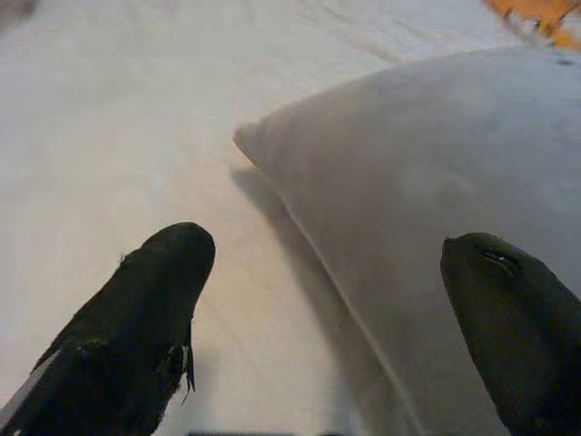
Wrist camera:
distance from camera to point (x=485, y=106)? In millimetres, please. 191 millimetres
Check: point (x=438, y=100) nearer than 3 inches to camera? no
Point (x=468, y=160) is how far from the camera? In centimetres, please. 17.0 centimetres
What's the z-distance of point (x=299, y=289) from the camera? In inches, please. 9.3 inches
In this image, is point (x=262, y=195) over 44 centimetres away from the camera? no
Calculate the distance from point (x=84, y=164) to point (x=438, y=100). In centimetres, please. 25.2 centimetres
